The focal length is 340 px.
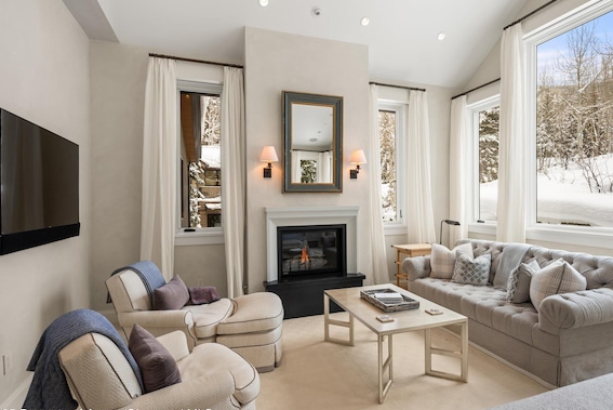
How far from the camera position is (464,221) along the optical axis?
16.8 ft

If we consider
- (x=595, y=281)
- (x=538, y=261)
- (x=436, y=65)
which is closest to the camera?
(x=595, y=281)

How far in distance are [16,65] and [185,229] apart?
93.3 inches

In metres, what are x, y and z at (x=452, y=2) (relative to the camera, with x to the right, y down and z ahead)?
(1.82, -2.51, 4.11)

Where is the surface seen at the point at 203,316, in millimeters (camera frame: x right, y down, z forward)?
(-824, 900, 2782)

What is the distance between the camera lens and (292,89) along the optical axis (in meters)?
4.15

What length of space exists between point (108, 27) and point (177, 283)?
9.14 ft

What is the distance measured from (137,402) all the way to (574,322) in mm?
2525

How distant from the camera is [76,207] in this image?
3229 mm

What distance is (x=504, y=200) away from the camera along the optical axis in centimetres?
422

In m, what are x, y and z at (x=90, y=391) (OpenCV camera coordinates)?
(-0.84, 0.73, 1.37)

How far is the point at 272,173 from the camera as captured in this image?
4093 mm

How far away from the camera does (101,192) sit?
3.94m

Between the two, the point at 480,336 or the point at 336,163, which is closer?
the point at 480,336

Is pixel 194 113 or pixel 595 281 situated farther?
pixel 194 113

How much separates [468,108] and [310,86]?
8.79 feet

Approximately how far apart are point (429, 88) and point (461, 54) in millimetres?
647

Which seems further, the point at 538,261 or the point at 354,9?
the point at 354,9

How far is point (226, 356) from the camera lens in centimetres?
203

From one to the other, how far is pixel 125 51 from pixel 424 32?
12.2ft

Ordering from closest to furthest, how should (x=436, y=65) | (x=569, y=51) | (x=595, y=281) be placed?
(x=595, y=281) < (x=569, y=51) < (x=436, y=65)

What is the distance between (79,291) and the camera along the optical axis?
352 cm

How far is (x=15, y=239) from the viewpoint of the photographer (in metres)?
2.13
